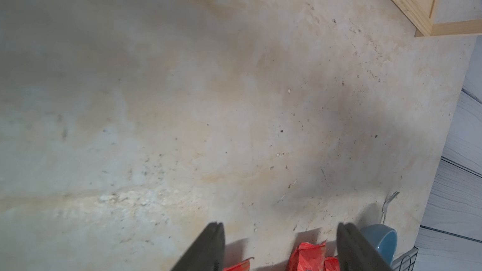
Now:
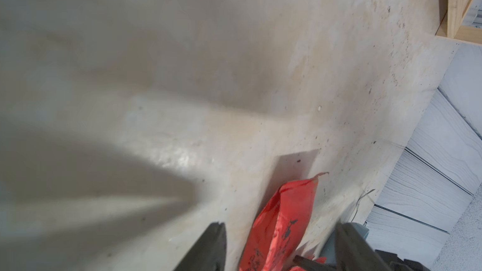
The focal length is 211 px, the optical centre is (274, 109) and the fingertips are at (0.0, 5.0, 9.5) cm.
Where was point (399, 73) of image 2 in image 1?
[377, 70]
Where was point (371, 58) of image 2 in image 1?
[330, 57]
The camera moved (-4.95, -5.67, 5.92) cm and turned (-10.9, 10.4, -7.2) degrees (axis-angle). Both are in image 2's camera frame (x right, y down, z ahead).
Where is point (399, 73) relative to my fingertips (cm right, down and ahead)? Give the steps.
Same point in image 1: (377, 70)
Lens distortion: small
Without the rotation = (377, 70) rotated by (10.9, -10.4, 7.2) degrees = (343, 42)
Disparity in x = 343 - 399 = -56 px
Pixels from centre = 343 - 274 = 69 px
Depth = (focal length · move right - pixels from centre · move ahead) / disparity = (211 · (-4.95) - 69 · 5.92) / (-56) = (-1044.45 - 408.48) / (-56) = -1452.93 / (-56) = 25.9 cm
Right of the camera ≈ 15.2 cm
Down from the camera ≈ -4.2 cm
From the fingertips = (right, down, depth) - fingertips = (15.2, -4.2, 25.9) - (0.0, 5.0, 9.5) = (15.2, -9.2, 16.4) cm
Between the fingers? no
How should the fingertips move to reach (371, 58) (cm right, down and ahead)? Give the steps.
Same point in image 1: (330, 57)
Lens distortion: small
Without the rotation = (330, 57) rotated by (10.9, -10.4, 7.2) degrees = (301, 20)
Disparity in x = 301 - 371 = -70 px
Pixels from centre = 301 - 274 = 27 px
Depth = (focal length · move right - pixels from centre · move ahead) / disparity = (211 · (-4.95) - 27 · 5.92) / (-70) = (-1044.45 - 159.84) / (-70) = -1204.29 / (-70) = 17.2 cm
Right of the camera ≈ 7.8 cm
Down from the camera ≈ -3.8 cm
From the fingertips = (right, down, depth) - fingertips = (7.8, -3.8, 17.2) - (0.0, 5.0, 9.5) = (7.8, -8.8, 7.7) cm
Between the fingers? no
